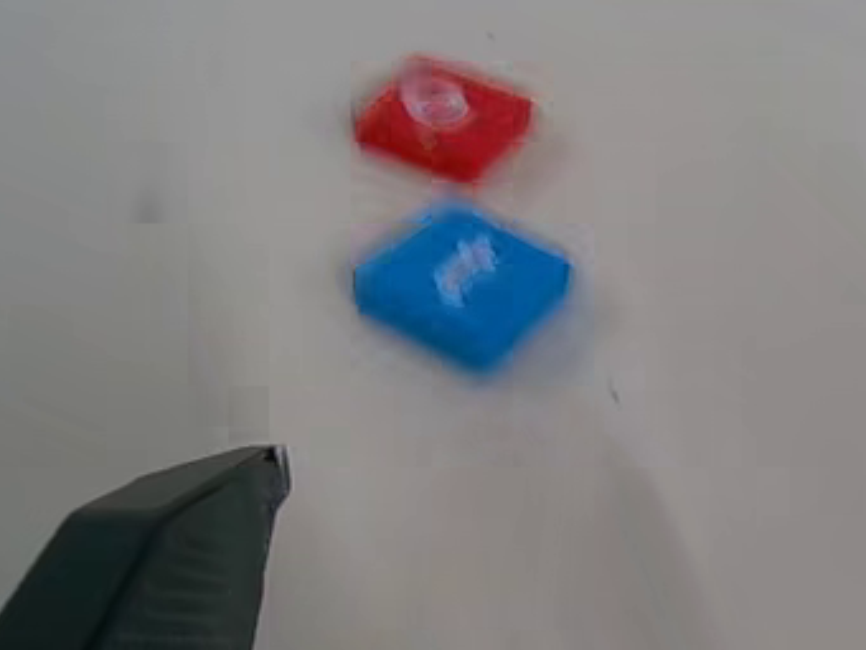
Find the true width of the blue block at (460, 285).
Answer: I'd estimate 3.4 centimetres.
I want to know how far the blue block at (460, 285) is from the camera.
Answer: About 19.5 centimetres from the camera.
